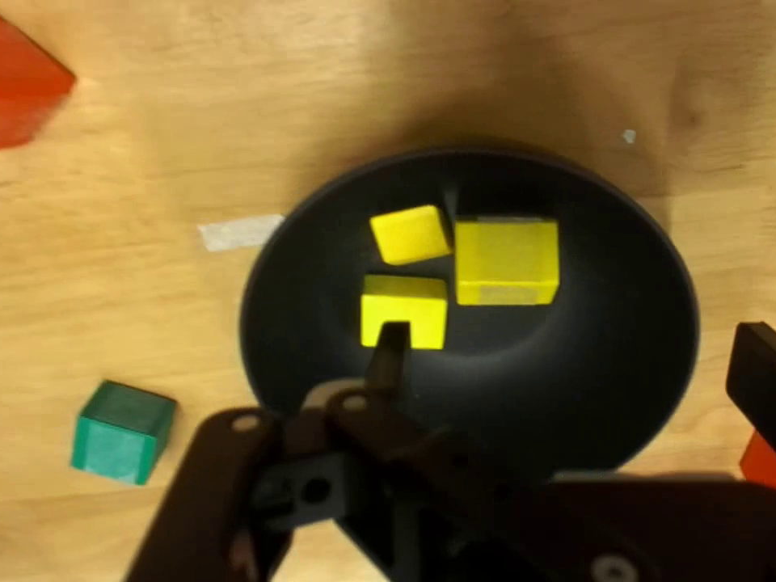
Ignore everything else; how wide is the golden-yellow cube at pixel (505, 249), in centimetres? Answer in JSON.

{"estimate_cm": 4.0}

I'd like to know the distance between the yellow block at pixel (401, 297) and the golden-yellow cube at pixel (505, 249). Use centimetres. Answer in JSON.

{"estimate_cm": 5.4}

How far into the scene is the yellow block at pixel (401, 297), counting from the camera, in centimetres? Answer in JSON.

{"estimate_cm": 25.6}

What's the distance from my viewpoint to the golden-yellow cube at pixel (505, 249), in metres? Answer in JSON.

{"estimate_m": 0.230}

